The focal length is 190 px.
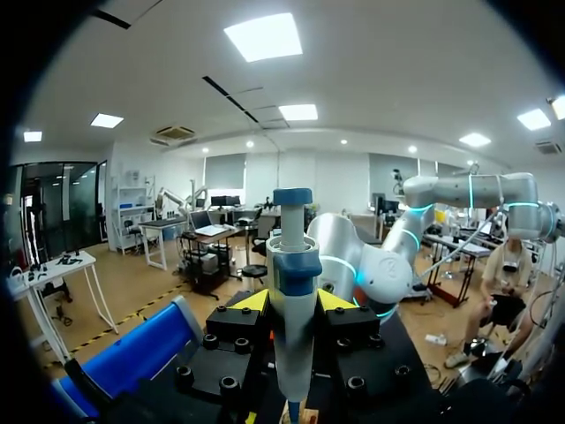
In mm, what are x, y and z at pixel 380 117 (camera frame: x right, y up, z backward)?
(1531, 1795, -2616)

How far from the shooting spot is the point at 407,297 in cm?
188.4

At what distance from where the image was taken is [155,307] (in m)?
1.513

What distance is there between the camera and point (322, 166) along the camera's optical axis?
202.67 inches

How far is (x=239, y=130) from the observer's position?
369.2 centimetres

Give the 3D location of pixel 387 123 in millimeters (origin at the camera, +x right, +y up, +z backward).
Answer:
(1787, 1808, -2793)

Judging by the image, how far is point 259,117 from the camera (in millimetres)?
3057

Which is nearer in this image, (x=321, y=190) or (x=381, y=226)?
(x=381, y=226)

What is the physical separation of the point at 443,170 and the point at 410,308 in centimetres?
519.1

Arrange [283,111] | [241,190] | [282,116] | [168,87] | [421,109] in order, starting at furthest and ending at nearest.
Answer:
[241,190]
[282,116]
[283,111]
[421,109]
[168,87]

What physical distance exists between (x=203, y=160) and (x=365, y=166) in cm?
550.1

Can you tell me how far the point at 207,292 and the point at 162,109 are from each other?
2.857 meters

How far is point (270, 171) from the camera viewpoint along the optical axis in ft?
17.800

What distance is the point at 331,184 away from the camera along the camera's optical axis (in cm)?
516.4

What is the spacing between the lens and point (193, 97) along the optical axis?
197.3 cm

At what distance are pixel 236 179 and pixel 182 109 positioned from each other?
346.6cm

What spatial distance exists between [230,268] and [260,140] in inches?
120.31

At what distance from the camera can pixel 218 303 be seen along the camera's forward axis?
6.097 feet

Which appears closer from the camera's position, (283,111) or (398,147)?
(283,111)

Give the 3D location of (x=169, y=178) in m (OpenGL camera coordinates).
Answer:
(-3.566, 1.234, -4.569)

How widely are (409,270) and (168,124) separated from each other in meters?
4.051

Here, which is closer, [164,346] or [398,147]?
[164,346]

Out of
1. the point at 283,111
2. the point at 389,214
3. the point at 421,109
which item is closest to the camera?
the point at 421,109
